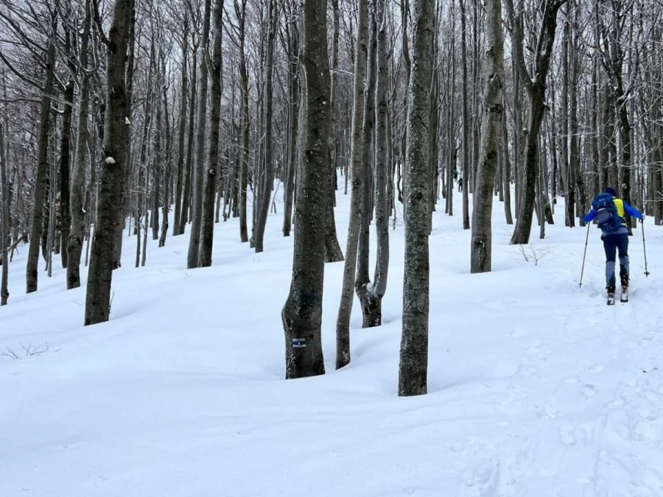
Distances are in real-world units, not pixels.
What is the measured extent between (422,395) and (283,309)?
153 centimetres

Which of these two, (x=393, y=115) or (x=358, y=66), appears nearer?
(x=358, y=66)

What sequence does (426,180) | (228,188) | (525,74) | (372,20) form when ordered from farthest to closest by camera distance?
(228,188) > (525,74) > (372,20) > (426,180)

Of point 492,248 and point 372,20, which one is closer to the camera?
point 372,20

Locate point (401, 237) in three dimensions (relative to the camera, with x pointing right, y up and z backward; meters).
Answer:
(2.19, 0.34, -14.38)

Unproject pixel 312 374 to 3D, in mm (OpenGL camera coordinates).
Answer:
(-172, -1199, -4478)

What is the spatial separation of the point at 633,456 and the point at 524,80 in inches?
367

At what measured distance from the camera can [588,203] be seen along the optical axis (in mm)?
24639

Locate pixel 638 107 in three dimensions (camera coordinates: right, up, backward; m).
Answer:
(13.10, 6.03, -19.42)

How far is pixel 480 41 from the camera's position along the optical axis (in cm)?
1958

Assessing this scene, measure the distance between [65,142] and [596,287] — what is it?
50.2 ft

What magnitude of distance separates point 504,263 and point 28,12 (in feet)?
37.3

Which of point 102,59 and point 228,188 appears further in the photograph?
point 228,188

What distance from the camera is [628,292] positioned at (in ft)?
24.0

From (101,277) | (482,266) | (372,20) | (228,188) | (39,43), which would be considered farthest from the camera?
(228,188)

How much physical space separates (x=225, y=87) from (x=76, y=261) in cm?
2147

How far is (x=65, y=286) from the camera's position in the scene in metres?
12.4

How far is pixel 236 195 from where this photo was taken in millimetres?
31353

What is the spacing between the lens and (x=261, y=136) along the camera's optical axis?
22.6 metres

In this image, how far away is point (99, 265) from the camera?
6995mm

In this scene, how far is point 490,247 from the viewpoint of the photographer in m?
8.64

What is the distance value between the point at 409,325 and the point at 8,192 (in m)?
13.7

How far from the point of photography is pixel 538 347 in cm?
512
